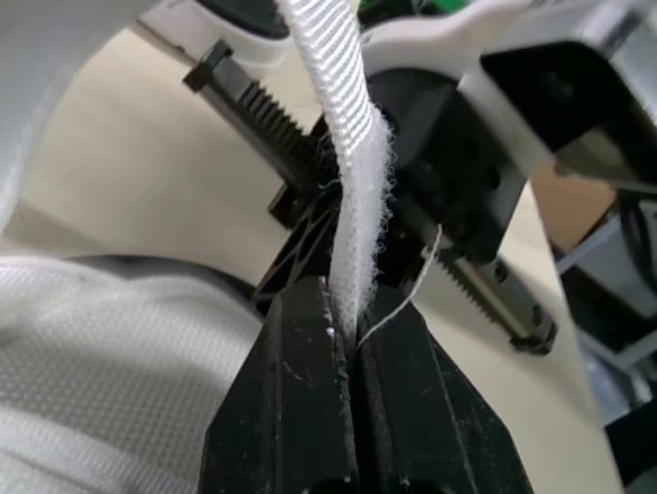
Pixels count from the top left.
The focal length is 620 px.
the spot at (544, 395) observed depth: 28.5 cm
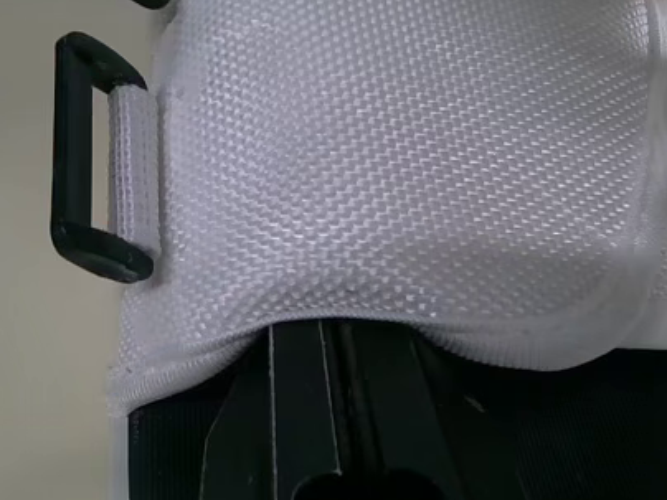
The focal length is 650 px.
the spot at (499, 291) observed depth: 8.2 cm
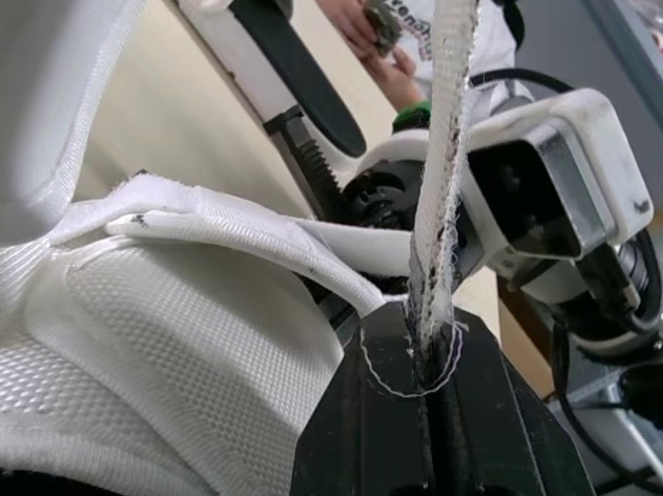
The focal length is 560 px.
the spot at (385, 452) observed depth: 5.9 cm
